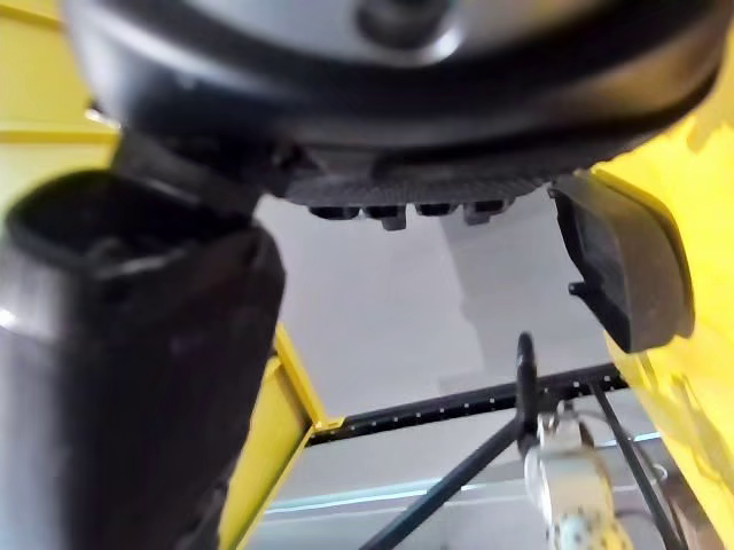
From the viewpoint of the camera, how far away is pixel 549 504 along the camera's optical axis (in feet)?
1.057

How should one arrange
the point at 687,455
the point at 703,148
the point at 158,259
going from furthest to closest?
the point at 687,455 > the point at 703,148 > the point at 158,259

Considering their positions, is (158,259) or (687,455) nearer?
(158,259)

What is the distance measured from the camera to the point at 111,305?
4.2 cm

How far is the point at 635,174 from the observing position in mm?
311

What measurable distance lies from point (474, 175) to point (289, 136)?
34 millimetres

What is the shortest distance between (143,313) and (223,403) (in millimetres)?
21

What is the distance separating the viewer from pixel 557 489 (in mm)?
323

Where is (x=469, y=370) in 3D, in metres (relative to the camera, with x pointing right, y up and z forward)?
(0.203, -0.194, 0.752)

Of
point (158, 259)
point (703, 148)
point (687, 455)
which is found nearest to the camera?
point (158, 259)

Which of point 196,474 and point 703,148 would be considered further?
point 703,148

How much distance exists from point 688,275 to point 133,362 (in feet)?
1.152

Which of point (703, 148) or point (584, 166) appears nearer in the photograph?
point (584, 166)

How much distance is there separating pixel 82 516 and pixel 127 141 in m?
0.054

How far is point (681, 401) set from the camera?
340 mm

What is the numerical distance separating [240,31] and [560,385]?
0.763m

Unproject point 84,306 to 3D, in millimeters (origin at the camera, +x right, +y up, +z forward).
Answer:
(-36, -3, 42)

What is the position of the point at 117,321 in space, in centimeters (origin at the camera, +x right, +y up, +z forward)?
(-3.2, -0.5, 4.2)

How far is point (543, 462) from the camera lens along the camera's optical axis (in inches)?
13.33

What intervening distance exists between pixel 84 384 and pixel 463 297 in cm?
71.8

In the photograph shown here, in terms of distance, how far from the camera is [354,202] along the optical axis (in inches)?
3.16

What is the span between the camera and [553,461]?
33.6 cm

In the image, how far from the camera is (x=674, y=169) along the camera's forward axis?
247 mm
